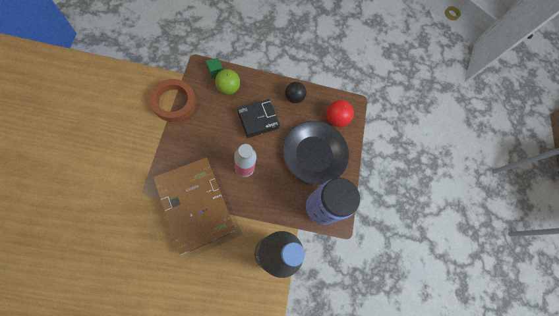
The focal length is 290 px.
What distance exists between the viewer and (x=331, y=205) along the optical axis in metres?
0.58

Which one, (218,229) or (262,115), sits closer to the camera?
(218,229)

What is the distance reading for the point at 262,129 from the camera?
0.73 m

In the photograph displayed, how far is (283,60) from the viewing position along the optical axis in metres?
1.88

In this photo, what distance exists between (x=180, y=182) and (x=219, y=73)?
0.942 feet

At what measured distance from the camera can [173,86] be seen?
753 mm

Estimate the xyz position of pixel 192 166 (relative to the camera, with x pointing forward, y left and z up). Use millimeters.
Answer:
(681, 201, -21)

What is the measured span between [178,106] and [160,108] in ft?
0.16

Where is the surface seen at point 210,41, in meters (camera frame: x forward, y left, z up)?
(1.857, 0.435, 0.740)

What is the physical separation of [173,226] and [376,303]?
1.28 metres

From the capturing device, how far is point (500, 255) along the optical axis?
1.67 m

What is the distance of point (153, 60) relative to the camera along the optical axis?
5.792 ft

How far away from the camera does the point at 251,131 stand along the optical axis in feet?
2.39

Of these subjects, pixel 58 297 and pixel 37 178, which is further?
pixel 37 178

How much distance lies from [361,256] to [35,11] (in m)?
2.05

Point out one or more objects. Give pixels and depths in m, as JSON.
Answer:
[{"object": "jar", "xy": [333, 201], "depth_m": 0.578}, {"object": "plate", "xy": [316, 152], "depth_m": 0.760}, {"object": "ball", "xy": [295, 92], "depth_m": 0.751}, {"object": "bottle", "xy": [244, 160], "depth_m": 0.620}]

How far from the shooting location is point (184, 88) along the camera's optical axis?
2.447 feet

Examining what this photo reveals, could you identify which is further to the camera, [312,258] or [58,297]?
[312,258]
